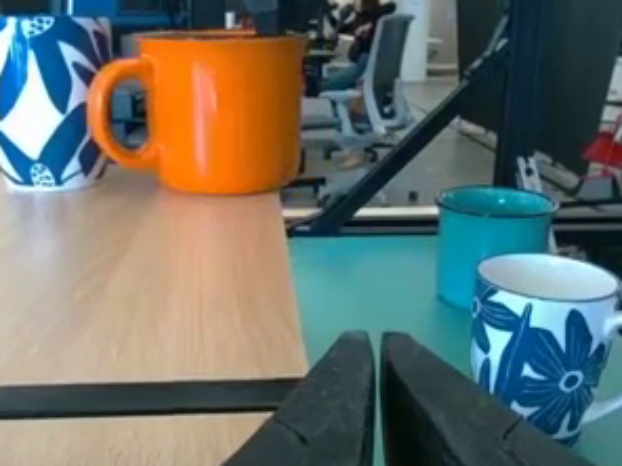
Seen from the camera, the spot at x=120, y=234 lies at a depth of 345 mm.
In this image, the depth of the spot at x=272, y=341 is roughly 226 mm.
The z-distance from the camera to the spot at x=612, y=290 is 381 mm.
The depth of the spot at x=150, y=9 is 1142 mm.
